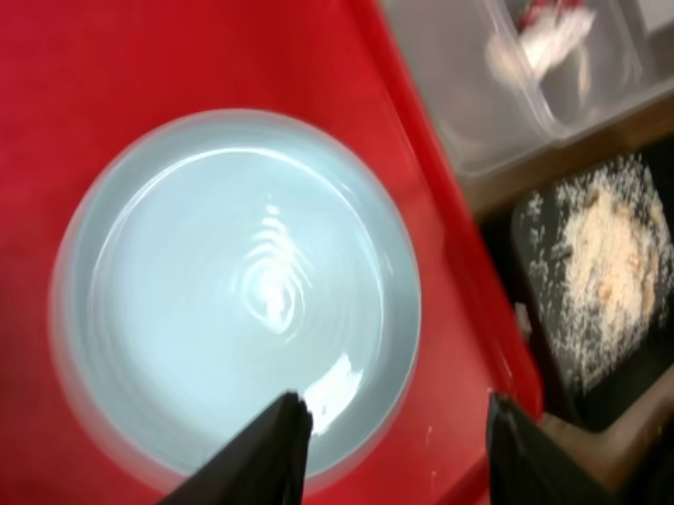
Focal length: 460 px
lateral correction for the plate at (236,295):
Left.
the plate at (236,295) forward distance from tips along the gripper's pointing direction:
0.140 m.
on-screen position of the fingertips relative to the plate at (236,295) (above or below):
Below.
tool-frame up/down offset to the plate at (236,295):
Down: 0.056 m.
